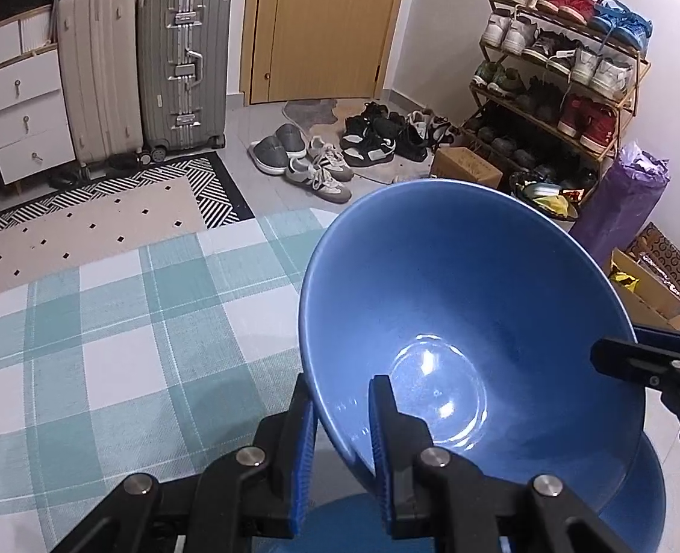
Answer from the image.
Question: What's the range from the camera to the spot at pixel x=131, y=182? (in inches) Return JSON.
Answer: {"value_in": 61.2}

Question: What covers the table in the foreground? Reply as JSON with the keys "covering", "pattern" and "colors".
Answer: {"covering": "tablecloth", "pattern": "checked", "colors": ["green", "white"]}

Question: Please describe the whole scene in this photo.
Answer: A dark robotic gripper holds a tilted, shiny blue bowl, with another blue object partly visible below it, near a checked tablecloth. Behind the table are a patterned rug, two suitcases, a white set of drawers and a wooden door. Shoes sit on the floor and on a rack to the right.

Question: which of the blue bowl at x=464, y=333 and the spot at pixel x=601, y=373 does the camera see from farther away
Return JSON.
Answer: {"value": "blue bowl at x=464, y=333"}

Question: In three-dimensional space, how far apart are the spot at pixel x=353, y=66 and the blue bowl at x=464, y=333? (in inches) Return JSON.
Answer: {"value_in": 106.5}

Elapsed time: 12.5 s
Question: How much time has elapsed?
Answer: The elapsed time is 12.5 s.

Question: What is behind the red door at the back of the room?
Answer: The door is not red; it is light brown wood, and it is closed, so what is behind it can't be seen.

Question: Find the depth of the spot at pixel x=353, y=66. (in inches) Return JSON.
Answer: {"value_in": 94.8}

